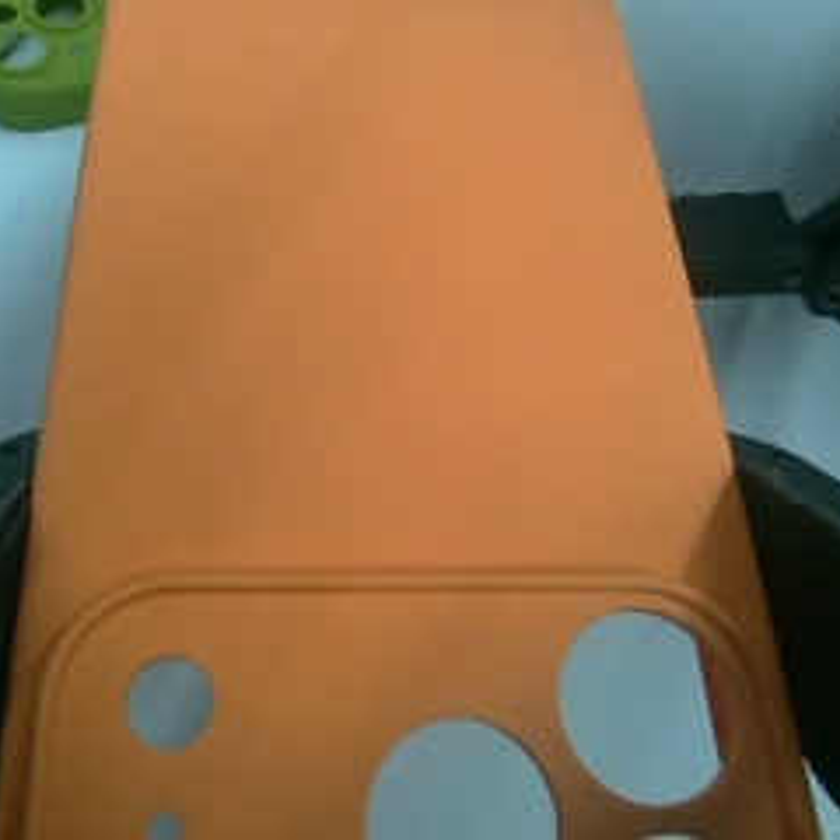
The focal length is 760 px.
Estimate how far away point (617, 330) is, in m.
0.084
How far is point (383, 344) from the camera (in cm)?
8.1
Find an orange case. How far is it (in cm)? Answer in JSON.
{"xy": [386, 467], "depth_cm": 7.6}
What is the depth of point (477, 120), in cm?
9.4
